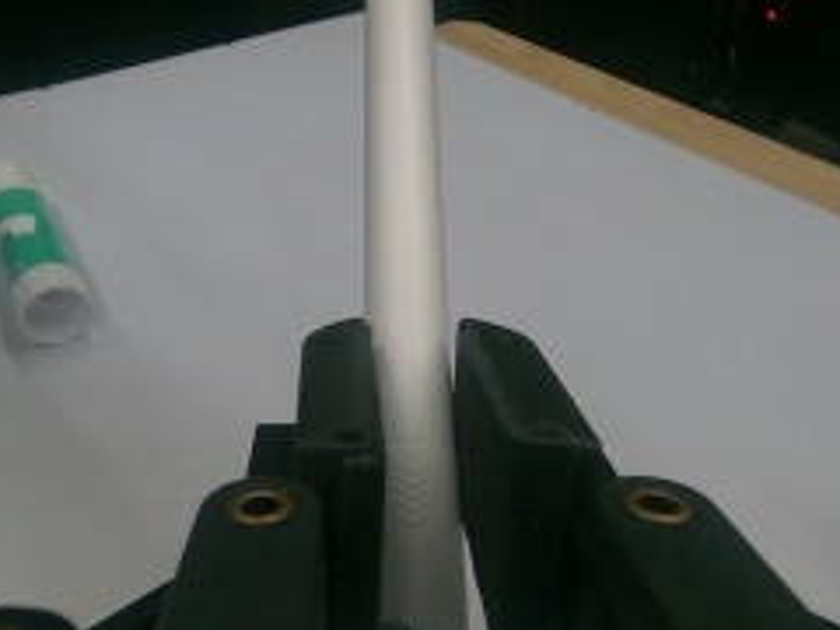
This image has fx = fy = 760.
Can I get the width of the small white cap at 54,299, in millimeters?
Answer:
roughly 23 mm
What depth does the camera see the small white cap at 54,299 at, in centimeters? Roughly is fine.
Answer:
Roughly 26 cm.
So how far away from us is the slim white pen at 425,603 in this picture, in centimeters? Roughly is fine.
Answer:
Depth: 8 cm.
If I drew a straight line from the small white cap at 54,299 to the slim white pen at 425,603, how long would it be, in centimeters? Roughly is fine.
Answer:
Estimated: 21 cm.
